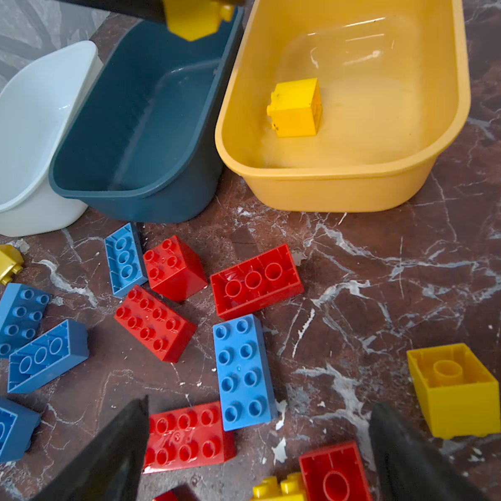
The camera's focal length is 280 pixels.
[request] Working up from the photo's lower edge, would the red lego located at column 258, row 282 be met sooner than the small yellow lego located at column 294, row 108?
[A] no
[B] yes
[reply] B
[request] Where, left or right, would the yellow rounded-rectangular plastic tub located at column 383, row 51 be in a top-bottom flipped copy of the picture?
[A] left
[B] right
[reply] B
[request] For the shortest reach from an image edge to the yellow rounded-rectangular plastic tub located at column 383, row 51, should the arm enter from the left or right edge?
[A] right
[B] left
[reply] A
